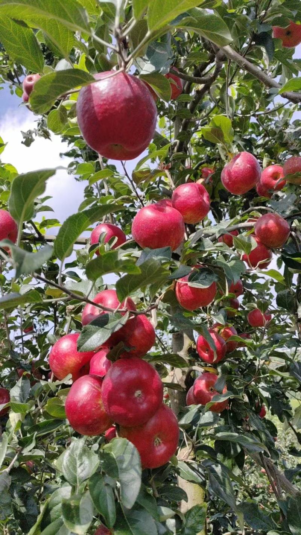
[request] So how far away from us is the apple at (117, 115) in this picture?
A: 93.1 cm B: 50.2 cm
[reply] B
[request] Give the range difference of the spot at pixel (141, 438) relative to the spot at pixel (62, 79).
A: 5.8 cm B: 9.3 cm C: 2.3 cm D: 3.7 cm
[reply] B
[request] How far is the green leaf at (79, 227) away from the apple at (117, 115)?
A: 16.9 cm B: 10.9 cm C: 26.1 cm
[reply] B
